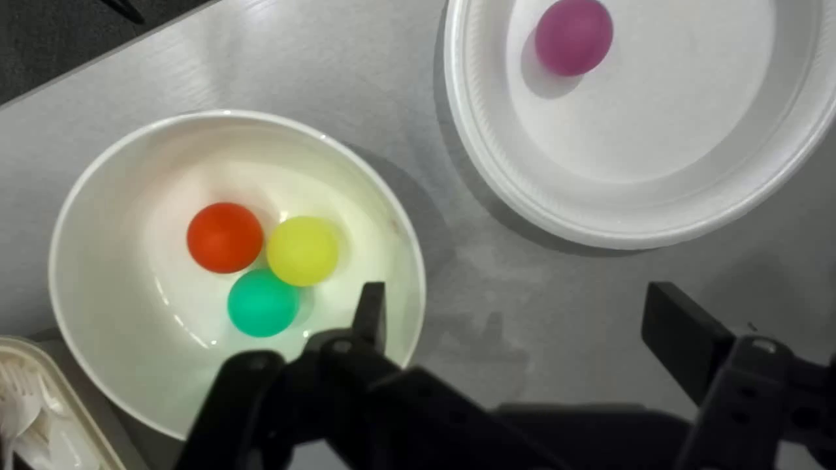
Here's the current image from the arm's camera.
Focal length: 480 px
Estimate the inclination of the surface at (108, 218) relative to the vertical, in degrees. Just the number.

17

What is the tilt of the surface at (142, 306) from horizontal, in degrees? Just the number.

63

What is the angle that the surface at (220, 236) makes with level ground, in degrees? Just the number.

20

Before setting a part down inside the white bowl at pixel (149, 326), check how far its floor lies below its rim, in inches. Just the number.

2.5

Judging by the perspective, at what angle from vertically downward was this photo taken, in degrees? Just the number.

16

